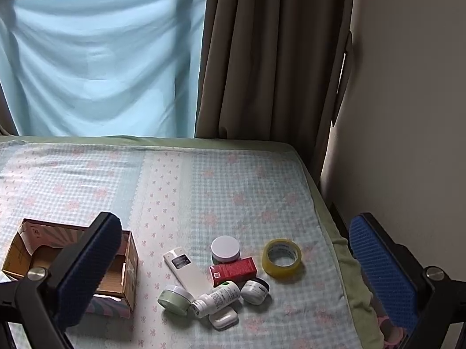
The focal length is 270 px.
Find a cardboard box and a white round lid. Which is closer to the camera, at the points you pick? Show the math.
Cardboard box: pixel (39, 242), depth ~ 51.8 cm
White round lid: pixel (225, 248), depth ~ 59.1 cm
Depths: 51.8 < 59.1
Answer: cardboard box
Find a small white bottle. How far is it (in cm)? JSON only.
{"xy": [207, 303], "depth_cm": 45.8}
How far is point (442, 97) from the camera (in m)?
0.514
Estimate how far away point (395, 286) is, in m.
0.073
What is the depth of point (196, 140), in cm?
106.7
